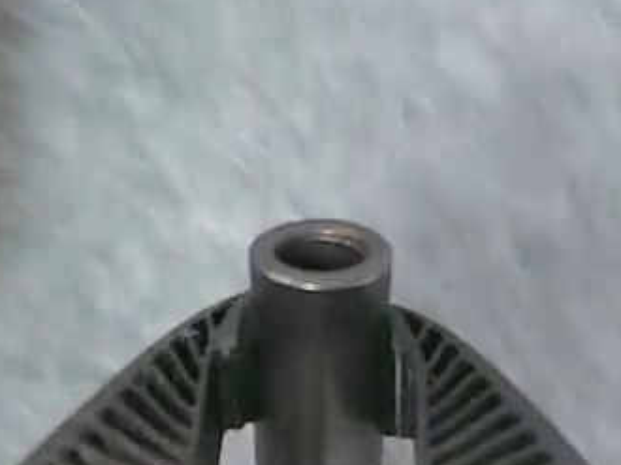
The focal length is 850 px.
- How far does the camera sit from the black sleeve at (318, 384) (meters)? Just the number.
= 0.113
- How far does the camera sit from the spot at (445, 68) (meters)? Just the number.
= 0.215
- How far does the camera sit from the spot at (524, 304) (meters)? Just the number.
= 0.199
- How far does the camera sit from the spot at (4, 422) (meters)? Just the number.
= 0.171
- How far does the camera sit from the spot at (320, 98) (meters)? Just the number.
= 0.206
- How far does the camera sit from the spot at (142, 83) (meters)? Just the number.
= 0.198
- depth of the spot at (548, 266)
Use meters. Just the number.
= 0.203
